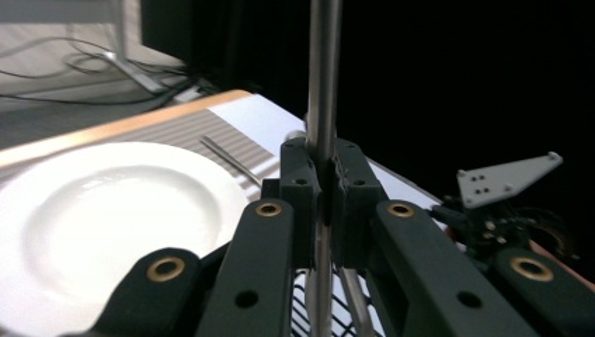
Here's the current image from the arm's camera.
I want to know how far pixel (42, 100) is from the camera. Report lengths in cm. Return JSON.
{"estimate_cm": 141.1}
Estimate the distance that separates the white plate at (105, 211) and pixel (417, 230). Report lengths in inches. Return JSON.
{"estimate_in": 12.2}
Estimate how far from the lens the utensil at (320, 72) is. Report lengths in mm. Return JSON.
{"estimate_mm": 89}
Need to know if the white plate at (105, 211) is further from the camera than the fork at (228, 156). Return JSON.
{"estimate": false}
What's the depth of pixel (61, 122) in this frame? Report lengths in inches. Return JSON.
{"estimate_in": 52.4}
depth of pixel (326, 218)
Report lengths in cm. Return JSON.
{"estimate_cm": 10.2}
